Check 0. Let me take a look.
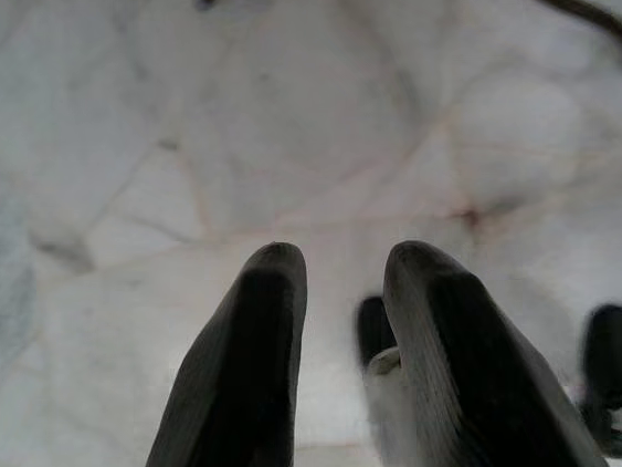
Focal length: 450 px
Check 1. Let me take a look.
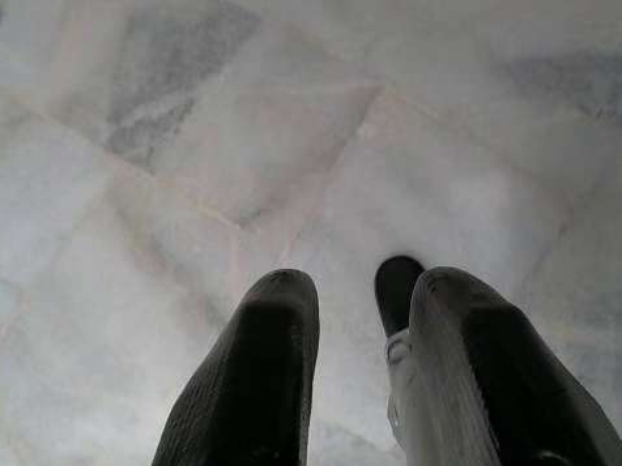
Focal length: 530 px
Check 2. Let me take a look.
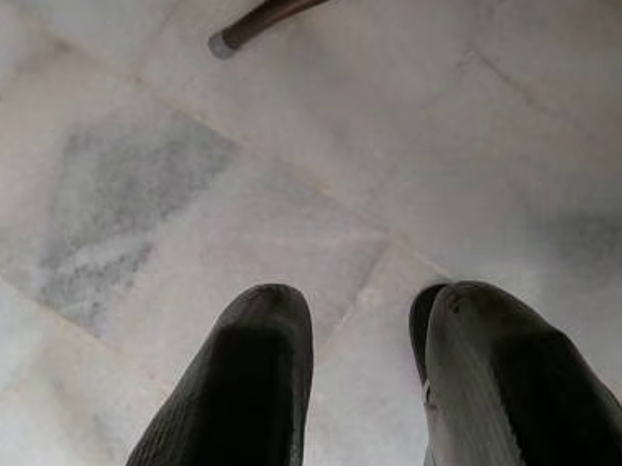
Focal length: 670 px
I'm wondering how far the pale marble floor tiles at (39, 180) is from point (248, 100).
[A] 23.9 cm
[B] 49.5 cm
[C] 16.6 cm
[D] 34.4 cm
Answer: [A]
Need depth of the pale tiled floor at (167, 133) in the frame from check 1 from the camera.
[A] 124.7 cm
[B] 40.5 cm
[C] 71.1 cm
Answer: [C]
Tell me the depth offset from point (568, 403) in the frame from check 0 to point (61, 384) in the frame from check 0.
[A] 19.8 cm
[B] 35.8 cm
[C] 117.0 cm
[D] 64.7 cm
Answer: [D]
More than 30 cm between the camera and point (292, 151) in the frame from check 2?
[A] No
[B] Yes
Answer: [B]
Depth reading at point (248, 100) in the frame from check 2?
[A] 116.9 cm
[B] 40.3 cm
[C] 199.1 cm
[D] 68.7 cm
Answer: [D]
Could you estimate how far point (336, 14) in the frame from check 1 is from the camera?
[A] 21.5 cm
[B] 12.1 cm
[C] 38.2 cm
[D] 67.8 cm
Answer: [D]
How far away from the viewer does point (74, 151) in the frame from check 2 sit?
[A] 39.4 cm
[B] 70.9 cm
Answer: [B]
